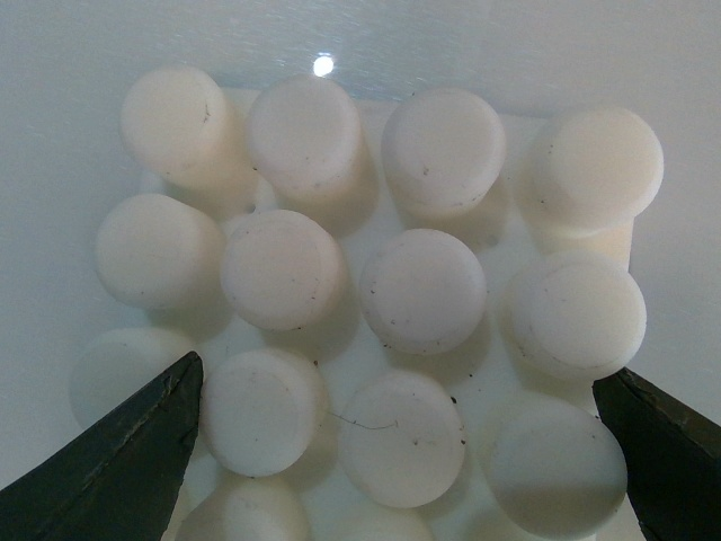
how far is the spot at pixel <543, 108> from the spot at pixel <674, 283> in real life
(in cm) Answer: roughly 5.5 cm
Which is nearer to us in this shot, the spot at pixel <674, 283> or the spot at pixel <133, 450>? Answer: the spot at pixel <133, 450>
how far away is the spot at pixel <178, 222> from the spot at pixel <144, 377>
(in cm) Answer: roughly 3.5 cm
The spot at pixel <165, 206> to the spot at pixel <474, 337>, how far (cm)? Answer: roughly 7.7 cm
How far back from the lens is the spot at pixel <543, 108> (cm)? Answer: roughly 11.6 cm
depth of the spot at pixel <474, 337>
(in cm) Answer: roughly 10.5 cm
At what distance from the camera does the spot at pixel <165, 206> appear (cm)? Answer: roughly 10.0 cm
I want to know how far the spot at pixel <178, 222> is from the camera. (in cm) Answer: roughly 10.0 cm
